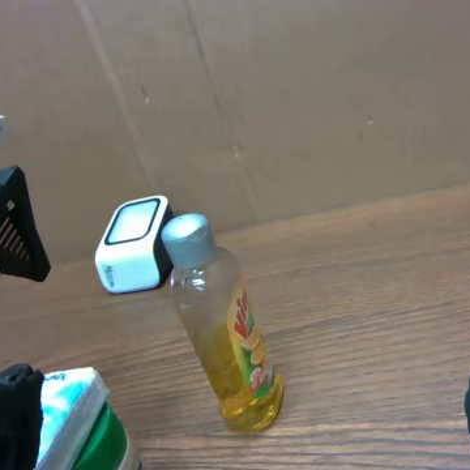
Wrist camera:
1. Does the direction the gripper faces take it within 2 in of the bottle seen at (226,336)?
no
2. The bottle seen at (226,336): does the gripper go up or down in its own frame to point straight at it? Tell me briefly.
Go down.
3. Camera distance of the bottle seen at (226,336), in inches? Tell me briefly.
Its depth is about 11.1 in.
